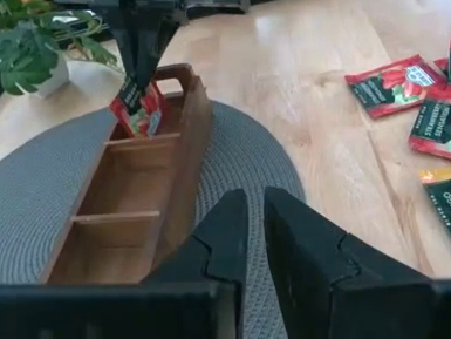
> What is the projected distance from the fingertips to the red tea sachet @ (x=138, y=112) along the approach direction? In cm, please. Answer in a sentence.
Along the gripper's pointing direction, the red tea sachet @ (x=138, y=112) lies ahead of the fingertips by 23.4 cm.
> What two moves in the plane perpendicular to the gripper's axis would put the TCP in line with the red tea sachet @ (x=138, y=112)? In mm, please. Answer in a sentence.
To line the gripper up with the red tea sachet @ (x=138, y=112) in its own frame, it should move 82 mm to the left and 45 mm down.
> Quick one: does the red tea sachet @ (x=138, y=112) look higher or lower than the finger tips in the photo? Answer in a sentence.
In the photo, the red tea sachet @ (x=138, y=112) appears higher than the finger tips.
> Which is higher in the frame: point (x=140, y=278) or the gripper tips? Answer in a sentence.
The gripper tips are higher in the frame.
